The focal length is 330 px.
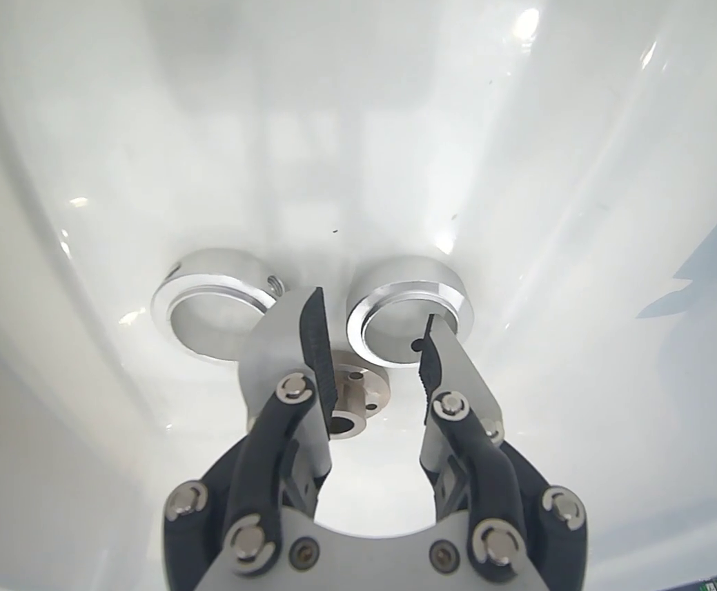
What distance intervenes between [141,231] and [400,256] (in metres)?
0.089

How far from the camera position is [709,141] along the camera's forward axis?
0.319 ft

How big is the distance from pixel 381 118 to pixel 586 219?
82 millimetres

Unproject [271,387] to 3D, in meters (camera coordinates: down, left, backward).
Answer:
(0.026, 0.025, -0.093)

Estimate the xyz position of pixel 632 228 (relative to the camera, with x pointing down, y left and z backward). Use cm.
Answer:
(-2.6, -10.3, -11.8)

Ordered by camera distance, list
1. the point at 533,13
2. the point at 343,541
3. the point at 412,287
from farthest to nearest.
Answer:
the point at 412,287
the point at 533,13
the point at 343,541

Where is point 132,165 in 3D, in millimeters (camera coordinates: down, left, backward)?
(-38, 66, -99)

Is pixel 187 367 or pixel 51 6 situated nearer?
pixel 51 6

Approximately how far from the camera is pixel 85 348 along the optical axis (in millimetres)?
147

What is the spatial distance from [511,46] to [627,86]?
0.123ft

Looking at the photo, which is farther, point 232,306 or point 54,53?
point 232,306

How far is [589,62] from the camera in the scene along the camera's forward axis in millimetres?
85

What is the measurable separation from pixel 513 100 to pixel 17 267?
0.572 ft

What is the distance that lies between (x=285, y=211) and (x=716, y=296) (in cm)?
20.3

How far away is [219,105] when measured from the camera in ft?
0.296

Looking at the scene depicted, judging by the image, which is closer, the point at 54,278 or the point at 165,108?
the point at 165,108

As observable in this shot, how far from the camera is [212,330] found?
138 mm

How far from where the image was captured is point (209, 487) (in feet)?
0.230

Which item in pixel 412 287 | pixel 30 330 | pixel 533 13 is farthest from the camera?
pixel 30 330

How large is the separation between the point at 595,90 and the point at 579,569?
0.391 ft

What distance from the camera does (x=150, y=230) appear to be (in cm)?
11.2

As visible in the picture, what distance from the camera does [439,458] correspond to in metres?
0.080

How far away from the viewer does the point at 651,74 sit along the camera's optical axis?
3.41 inches
